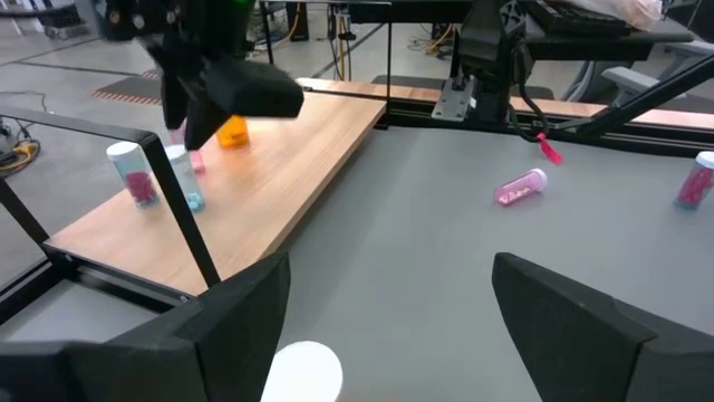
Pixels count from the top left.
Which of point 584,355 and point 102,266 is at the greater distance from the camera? Point 102,266
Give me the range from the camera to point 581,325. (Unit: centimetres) ~7.0 cm
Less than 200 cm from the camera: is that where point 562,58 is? Yes
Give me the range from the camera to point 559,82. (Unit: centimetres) ~264.8 cm
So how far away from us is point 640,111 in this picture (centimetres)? ~47.2 cm
